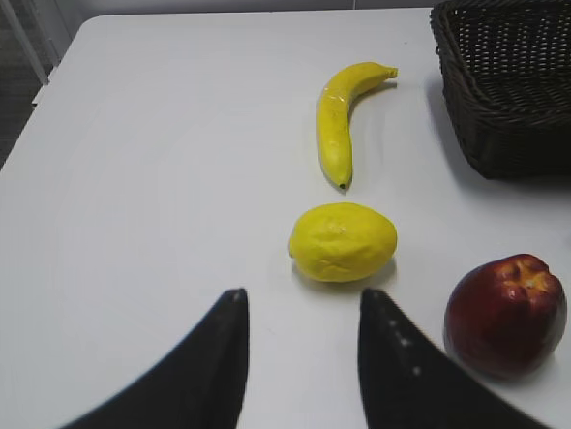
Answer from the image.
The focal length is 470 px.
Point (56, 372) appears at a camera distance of thirty-six centimetres.
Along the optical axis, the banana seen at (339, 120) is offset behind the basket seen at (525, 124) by twelve centimetres.
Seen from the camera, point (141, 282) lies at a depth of forty centimetres.
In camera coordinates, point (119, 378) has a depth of thirty-five centimetres.
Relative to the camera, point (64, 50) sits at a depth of sixty-nine centimetres.
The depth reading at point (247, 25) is sixty-four centimetres.
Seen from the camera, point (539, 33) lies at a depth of fifty centimetres.
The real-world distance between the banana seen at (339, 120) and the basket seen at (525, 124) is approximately eighteen centimetres.
